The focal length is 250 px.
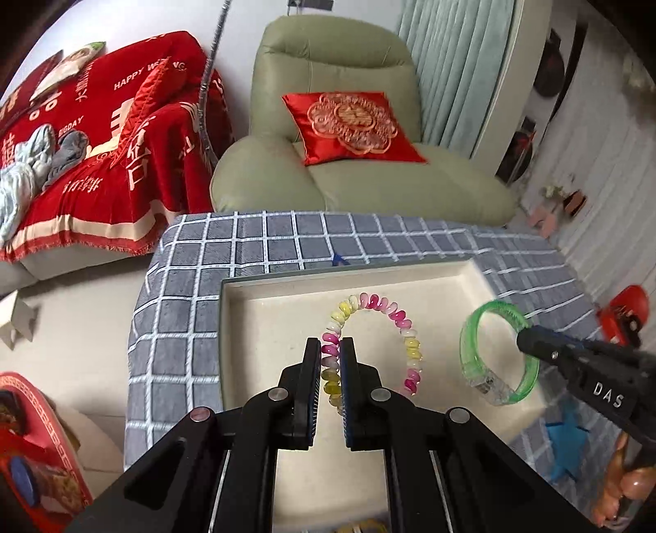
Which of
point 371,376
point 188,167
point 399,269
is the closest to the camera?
point 371,376

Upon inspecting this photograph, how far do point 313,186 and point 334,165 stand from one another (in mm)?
162

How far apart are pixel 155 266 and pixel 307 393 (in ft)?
0.94

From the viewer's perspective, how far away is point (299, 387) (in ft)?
0.27

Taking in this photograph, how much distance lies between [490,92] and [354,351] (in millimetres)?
1248

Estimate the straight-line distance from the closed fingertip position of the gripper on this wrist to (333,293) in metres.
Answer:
0.13

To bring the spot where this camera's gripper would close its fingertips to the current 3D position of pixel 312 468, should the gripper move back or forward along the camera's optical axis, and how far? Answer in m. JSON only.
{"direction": "forward", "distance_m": 0.022}

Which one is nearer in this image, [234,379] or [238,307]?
[234,379]

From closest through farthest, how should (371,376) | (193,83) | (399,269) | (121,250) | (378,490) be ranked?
(371,376) < (378,490) < (399,269) < (121,250) < (193,83)

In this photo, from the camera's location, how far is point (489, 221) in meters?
0.67

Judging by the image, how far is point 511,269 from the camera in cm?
34.1

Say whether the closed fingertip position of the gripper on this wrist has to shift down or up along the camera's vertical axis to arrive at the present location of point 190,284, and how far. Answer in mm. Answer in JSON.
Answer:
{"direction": "up", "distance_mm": 30}

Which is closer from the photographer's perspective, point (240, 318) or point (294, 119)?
point (240, 318)

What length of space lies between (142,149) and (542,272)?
3.136ft

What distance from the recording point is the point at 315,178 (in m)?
0.63

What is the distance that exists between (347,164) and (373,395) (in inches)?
27.67

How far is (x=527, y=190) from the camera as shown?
5.662 ft

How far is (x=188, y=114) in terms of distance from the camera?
1.675ft

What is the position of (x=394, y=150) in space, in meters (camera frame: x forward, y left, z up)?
(0.726, -0.204, 0.421)

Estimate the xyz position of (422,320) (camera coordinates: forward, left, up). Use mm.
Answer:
(253, -96, -42)

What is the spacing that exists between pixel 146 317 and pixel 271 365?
0.466ft

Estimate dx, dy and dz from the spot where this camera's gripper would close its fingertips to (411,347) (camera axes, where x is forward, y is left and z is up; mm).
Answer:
(0, -44, -2)

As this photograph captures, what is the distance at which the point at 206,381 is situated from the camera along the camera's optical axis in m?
0.19

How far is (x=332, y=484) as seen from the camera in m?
0.14

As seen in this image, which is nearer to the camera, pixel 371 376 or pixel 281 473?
pixel 371 376

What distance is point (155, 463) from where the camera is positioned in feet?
0.13

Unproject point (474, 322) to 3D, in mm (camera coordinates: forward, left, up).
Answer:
(154, -99, -29)
